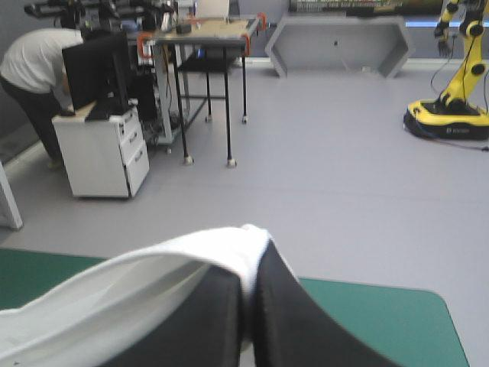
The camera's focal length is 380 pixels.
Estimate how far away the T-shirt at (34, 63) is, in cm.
236.4
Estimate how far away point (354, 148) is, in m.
3.20
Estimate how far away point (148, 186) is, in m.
2.73
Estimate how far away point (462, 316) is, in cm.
168.3
